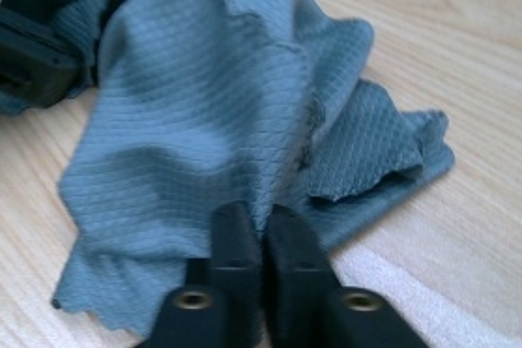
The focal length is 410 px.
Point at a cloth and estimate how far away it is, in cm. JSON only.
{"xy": [249, 70], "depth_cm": 10.2}
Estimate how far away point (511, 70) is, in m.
0.15
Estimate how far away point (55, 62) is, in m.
0.16
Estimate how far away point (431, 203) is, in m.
0.13
